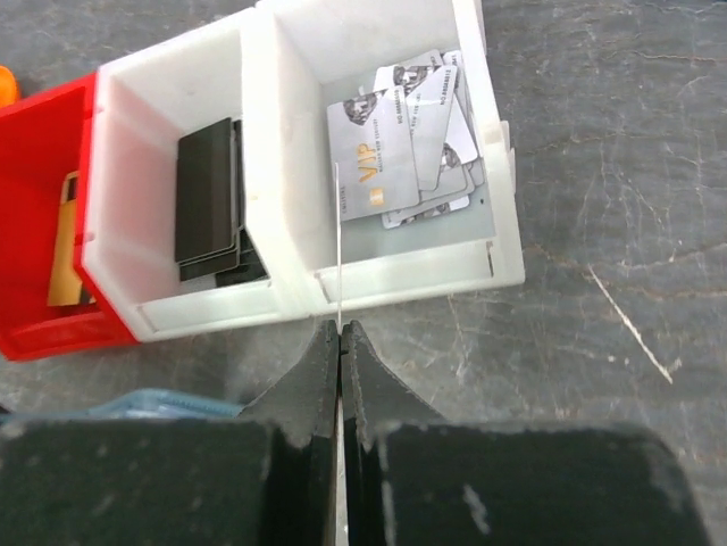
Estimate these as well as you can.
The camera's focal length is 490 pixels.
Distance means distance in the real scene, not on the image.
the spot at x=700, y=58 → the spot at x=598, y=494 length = 0.330 m
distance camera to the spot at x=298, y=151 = 0.279 m
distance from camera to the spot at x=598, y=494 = 0.032 m
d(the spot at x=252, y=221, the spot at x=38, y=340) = 0.206 m
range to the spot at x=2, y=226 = 0.351 m
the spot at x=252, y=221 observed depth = 0.248 m
